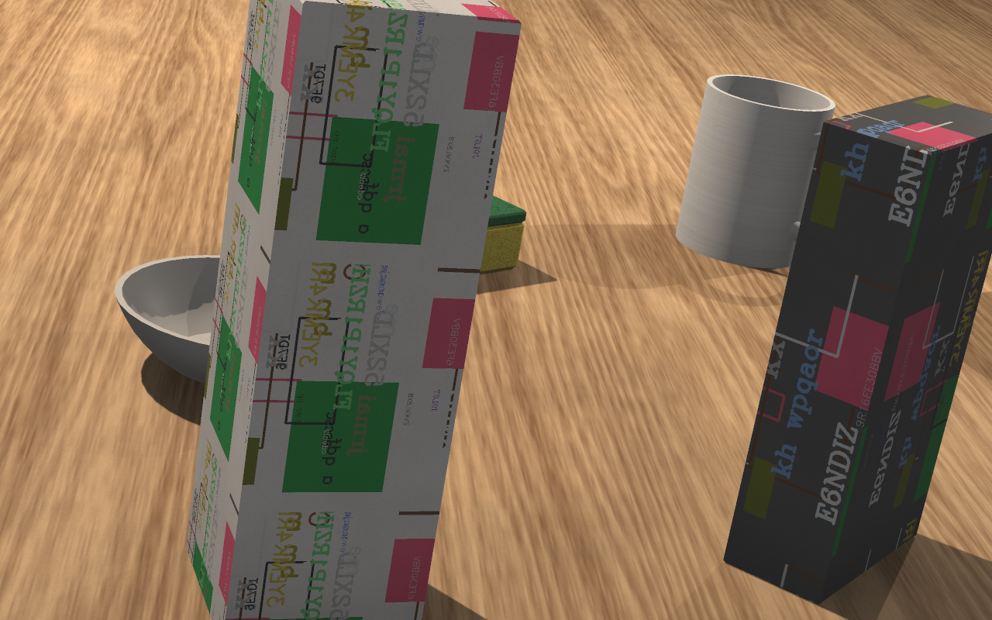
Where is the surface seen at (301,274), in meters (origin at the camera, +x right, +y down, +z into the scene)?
(-0.058, -0.011, 0.555)

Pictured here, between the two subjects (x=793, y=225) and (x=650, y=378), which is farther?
(x=793, y=225)

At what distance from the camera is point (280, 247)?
550 millimetres

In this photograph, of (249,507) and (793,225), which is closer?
(249,507)

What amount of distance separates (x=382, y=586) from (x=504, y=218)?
0.395 metres

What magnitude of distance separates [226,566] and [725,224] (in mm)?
532

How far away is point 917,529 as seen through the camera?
0.768 m

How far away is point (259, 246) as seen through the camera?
0.564 metres

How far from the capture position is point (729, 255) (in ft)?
3.494

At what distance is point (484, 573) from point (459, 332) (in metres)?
0.128

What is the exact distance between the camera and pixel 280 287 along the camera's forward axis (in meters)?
0.555

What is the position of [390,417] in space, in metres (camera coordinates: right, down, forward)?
(-0.033, 0.034, 0.583)

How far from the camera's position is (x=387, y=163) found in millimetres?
550

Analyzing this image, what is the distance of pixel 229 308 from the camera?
60.0 centimetres

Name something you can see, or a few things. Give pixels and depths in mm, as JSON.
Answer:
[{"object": "mug", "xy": [751, 170], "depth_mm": 1047}]

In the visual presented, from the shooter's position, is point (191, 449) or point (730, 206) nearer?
point (191, 449)

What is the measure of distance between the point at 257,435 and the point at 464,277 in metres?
0.080

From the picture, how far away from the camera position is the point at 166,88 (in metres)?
1.224
